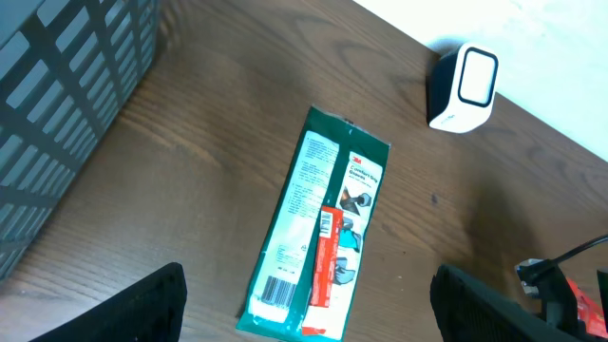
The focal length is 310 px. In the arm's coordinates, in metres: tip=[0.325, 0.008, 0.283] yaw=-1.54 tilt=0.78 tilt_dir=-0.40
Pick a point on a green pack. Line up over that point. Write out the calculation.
Green pack: pixel (338, 161)
Going straight down, the gripper lands at: (208, 254)
Offset right in the image ~ 0.163 m
Offset up in the image ~ 0.126 m
Image right, in the arm's axes = (cos(yaw), sin(yaw)) = (cos(-1.54), sin(-1.54)) = (0.031, -1.000)
Image up, in the arm's axes = (-sin(yaw), cos(yaw)) = (1.000, 0.031)
Move = offset right * image right + offset up * image up = 0.163 * (0.031, -1.000) + 0.126 * (1.000, 0.031) = (0.131, -0.159) m
Target = tip + move = (0.325, 0.008) + (0.131, -0.159) = (0.456, -0.151) m
Distance to move = sqrt(0.131**2 + (-0.159)**2) = 0.206 m
Lined up before the move (within 0.02 m)? 0.206 >= 0.02, so no
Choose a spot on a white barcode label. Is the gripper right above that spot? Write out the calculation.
White barcode label: pixel (279, 289)
Going straight down, the gripper lands at: (208, 254)
Offset right in the image ~ 0.084 m
Offset up in the image ~ -0.040 m
Image right, in the arm's axes = (cos(yaw), sin(yaw)) = (cos(-1.54), sin(-1.54)) = (0.031, -1.000)
Image up, in the arm's axes = (-sin(yaw), cos(yaw)) = (1.000, 0.031)
Move = offset right * image right + offset up * image up = 0.084 * (0.031, -1.000) + (-0.040) * (1.000, 0.031) = (-0.037, -0.085) m
Target = tip + move = (0.325, 0.008) + (-0.037, -0.085) = (0.288, -0.077) m
Distance to move = sqrt((-0.037)**2 + (-0.085)**2) = 0.093 m
Lined up (within 0.02 m)? 0.093 >= 0.02, so no
